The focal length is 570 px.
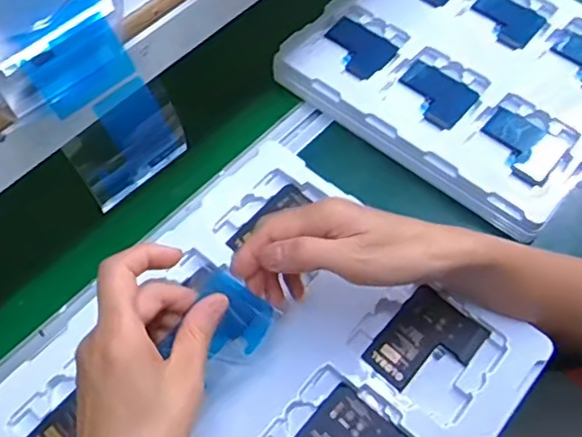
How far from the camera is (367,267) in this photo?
34.0 centimetres

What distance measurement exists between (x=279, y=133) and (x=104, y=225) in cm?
20.7

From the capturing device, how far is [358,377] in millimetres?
400

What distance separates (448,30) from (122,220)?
404 millimetres

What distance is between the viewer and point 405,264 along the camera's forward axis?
0.345m

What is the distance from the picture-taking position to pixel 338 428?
39.0cm

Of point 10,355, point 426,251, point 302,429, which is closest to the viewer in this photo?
point 426,251

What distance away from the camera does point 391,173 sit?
1.925 feet

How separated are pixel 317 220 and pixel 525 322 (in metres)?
0.183

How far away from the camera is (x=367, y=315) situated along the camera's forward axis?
424 millimetres

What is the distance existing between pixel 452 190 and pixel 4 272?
0.433 meters

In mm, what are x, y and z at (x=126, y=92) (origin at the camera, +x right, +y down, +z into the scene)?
(-98, -75, 334)

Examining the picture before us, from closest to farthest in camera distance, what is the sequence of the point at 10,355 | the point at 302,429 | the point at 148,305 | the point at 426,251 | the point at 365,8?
the point at 148,305, the point at 426,251, the point at 302,429, the point at 10,355, the point at 365,8

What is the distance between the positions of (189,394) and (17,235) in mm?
328

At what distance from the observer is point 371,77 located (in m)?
0.583

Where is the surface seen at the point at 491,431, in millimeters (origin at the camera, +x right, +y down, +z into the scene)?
(134, 142, 382)

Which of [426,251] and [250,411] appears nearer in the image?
[426,251]

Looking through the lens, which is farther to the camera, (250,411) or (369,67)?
(369,67)

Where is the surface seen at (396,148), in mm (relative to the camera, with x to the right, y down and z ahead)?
(104, -69, 557)

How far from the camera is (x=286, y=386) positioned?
40.2 cm

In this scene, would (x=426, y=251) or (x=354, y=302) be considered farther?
(x=354, y=302)

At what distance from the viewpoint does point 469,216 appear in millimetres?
554

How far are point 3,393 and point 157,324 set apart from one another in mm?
146
